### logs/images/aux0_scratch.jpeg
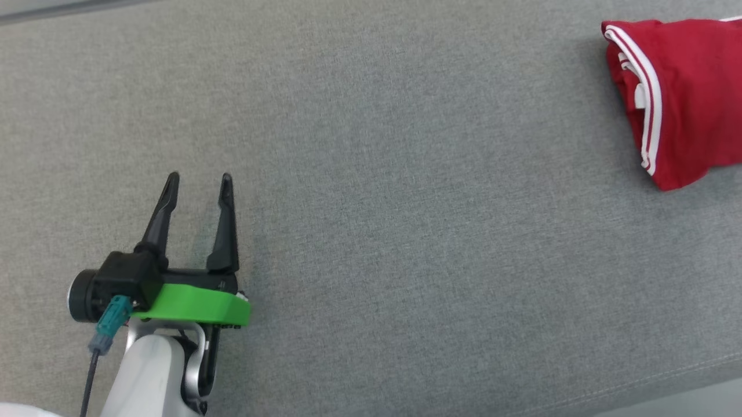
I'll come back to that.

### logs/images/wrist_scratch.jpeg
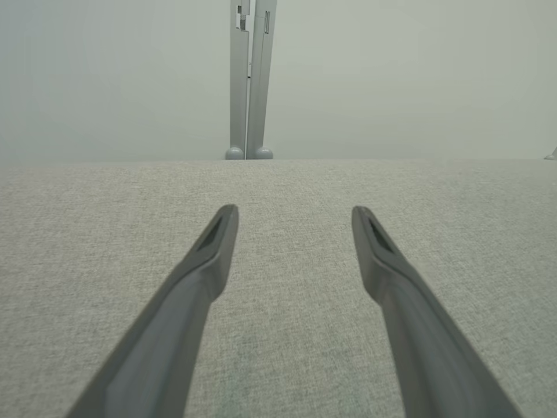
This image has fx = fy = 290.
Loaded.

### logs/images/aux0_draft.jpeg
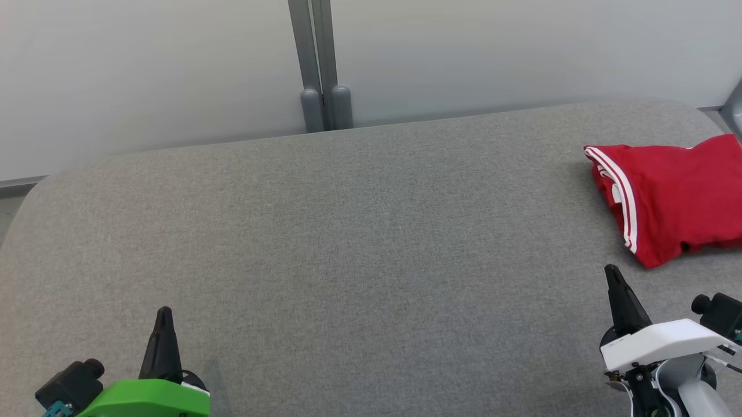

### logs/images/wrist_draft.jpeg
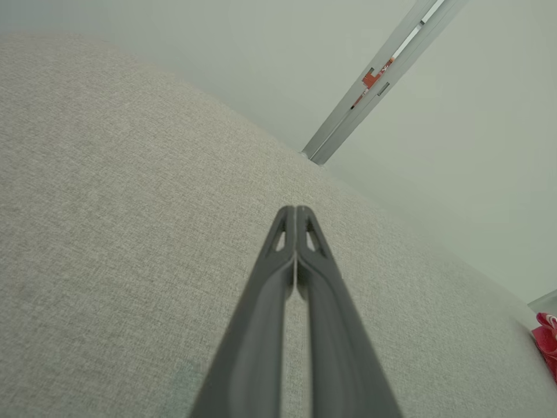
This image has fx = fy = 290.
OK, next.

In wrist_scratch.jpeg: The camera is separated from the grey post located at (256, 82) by fifty-five centimetres.
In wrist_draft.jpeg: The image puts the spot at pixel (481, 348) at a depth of thirty-four centimetres.
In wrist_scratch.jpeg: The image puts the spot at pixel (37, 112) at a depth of fifty centimetres.
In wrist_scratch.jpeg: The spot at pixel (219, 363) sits fourteen centimetres from the camera.
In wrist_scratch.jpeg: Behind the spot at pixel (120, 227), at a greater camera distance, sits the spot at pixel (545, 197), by twelve centimetres.
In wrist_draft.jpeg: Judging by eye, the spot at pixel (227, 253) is twenty-three centimetres from the camera.
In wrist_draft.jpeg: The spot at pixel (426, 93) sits sixty-four centimetres from the camera.
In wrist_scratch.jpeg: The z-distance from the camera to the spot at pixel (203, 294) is eight centimetres.
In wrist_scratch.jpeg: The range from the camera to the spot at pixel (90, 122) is fifty-three centimetres.
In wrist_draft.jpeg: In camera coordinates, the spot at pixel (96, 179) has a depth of twenty-one centimetres.
